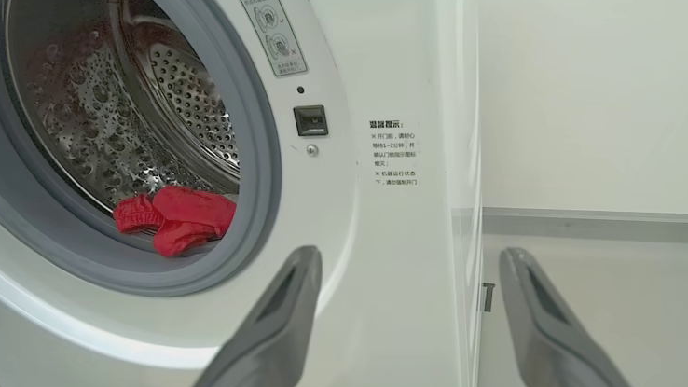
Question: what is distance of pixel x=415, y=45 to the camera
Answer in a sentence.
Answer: It's roughly 10.7 inches from the lens.

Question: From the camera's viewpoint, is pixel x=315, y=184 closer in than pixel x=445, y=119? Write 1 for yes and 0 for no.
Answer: 0

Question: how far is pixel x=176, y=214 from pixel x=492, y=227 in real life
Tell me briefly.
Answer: Looks like 28.3 inches.

